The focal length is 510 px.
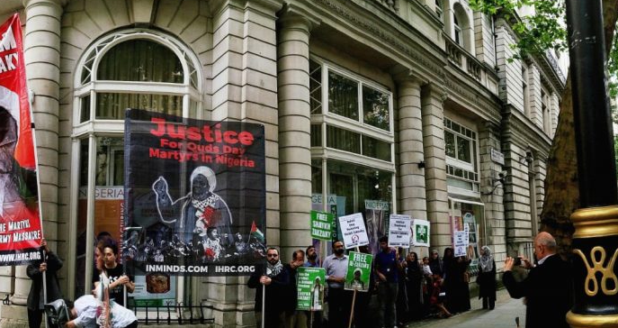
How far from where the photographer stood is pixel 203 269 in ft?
23.6

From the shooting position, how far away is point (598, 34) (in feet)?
11.9

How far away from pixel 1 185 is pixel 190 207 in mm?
2653

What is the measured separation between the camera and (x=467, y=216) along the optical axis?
1966cm

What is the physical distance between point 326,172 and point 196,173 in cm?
502

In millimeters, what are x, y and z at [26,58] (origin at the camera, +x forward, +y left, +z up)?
(8912, 5169, 1944)

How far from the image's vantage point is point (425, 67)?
15.4 meters

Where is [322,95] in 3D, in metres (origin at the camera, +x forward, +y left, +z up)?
(12.13, -0.29, 1.61)

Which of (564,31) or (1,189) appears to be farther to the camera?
(564,31)

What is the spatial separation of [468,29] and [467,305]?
12.3 metres

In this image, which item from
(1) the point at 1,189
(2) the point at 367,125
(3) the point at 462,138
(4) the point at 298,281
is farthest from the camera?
(3) the point at 462,138

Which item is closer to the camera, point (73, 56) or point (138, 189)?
point (138, 189)

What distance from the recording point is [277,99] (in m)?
10.5

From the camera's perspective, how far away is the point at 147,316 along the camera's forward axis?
28.4 ft

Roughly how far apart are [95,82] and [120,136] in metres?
1.14

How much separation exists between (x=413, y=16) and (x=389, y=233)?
6.72 m

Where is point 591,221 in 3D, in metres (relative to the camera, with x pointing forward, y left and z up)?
(3.40, -1.73, -0.36)

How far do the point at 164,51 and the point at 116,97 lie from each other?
1373 millimetres

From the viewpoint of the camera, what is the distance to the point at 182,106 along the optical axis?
32.1 feet

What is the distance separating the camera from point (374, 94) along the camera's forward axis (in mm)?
14233

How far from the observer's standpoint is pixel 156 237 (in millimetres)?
6932

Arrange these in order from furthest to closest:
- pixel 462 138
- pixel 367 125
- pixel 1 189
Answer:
pixel 462 138 > pixel 367 125 > pixel 1 189

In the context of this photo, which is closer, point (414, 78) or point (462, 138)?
point (414, 78)
